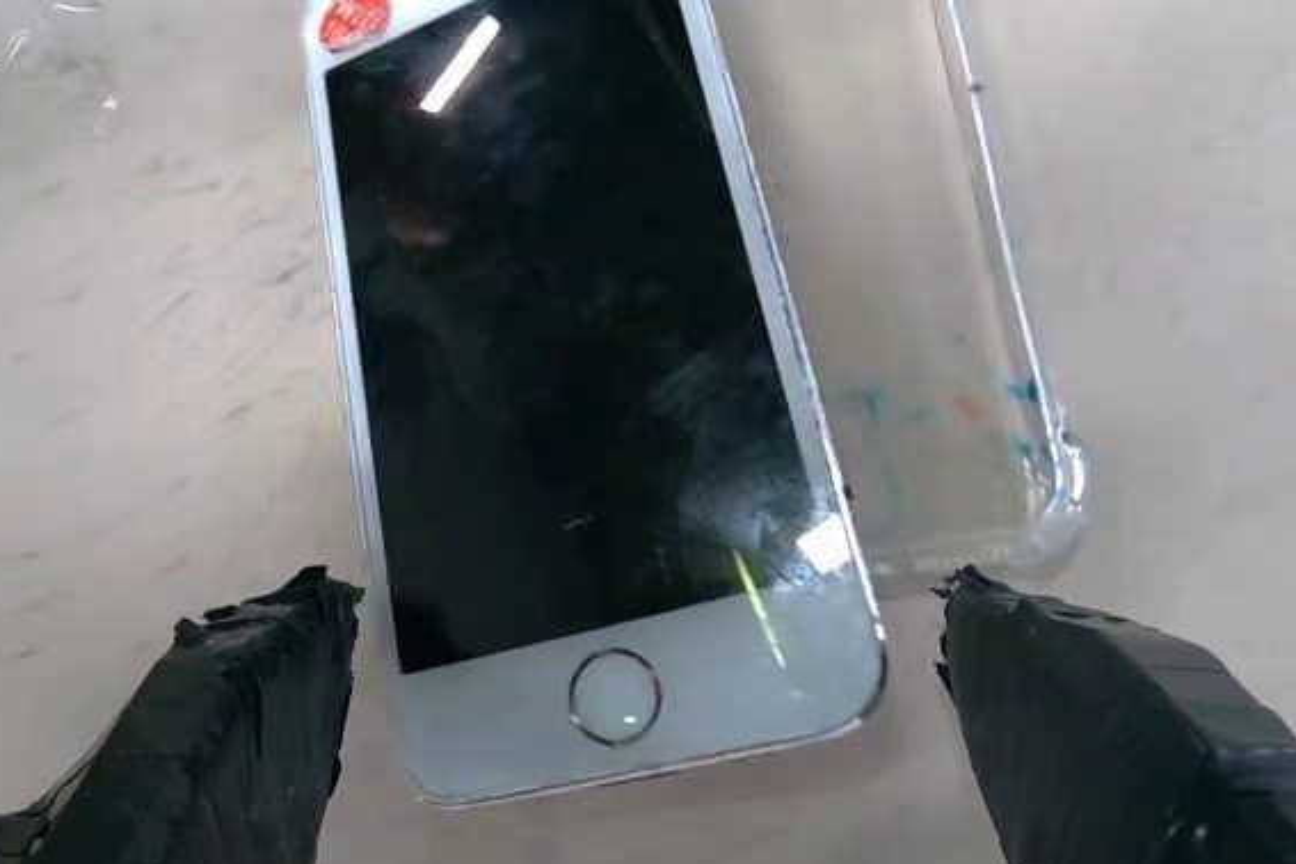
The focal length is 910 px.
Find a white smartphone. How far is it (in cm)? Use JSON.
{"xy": [570, 369], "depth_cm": 10.4}
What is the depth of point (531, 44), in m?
0.116
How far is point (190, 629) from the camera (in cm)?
7.9
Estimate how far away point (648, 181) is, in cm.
10.6
